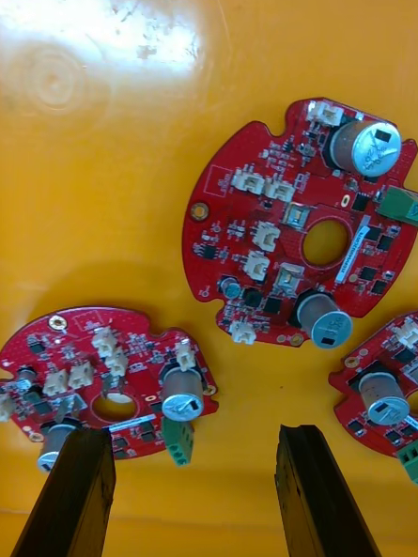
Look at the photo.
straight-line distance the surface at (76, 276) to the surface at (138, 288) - 0.025 meters
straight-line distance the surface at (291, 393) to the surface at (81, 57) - 0.157 meters
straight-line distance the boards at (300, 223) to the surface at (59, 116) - 0.091 meters
